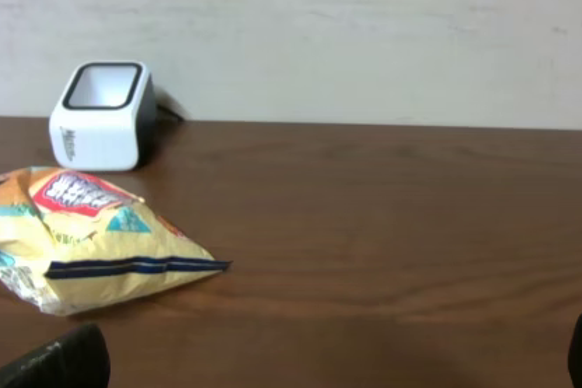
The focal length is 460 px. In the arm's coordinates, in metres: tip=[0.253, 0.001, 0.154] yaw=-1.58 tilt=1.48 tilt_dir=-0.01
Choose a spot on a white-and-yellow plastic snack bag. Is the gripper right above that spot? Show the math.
White-and-yellow plastic snack bag: pixel (77, 247)
Where the gripper would land: below the image
Gap right in the image: about -0.165 m
Gap up in the image: about 0.172 m
Image right, in the arm's axes = (cos(yaw), sin(yaw)) = (cos(-1.58), sin(-1.58)) = (-0.009, -1.000)
Image up, in the arm's axes = (-sin(yaw), cos(yaw)) = (1.000, -0.009)
Move = gap right * image right + gap up * image up = -0.165 * (-0.009, -1.000) + 0.172 * (1.000, -0.009) = (0.173, 0.163) m
Goal = tip + move = (0.253, 0.001) + (0.173, 0.163) = (0.426, 0.164) m
Distance to move = sqrt(0.173^2 + 0.163^2) = 0.238 m
Lined up (within 0.02 m)? 0.238 >= 0.02, so no
